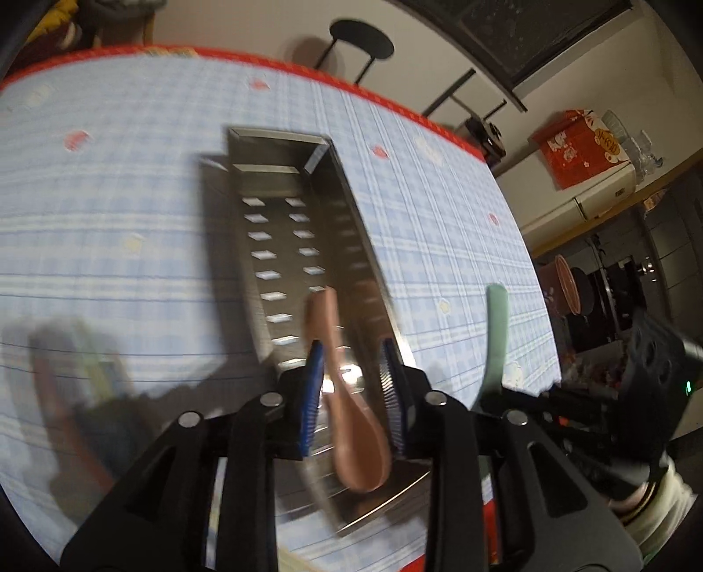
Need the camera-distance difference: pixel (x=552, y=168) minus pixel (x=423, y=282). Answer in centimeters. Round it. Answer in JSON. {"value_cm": 99}
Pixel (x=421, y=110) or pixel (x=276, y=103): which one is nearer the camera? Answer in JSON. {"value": "pixel (x=276, y=103)"}
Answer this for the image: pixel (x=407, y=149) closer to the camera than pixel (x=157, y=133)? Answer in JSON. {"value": false}
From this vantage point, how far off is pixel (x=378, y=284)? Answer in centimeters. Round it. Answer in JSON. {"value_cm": 18}
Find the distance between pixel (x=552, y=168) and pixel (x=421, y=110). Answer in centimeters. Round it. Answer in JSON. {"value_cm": 93}
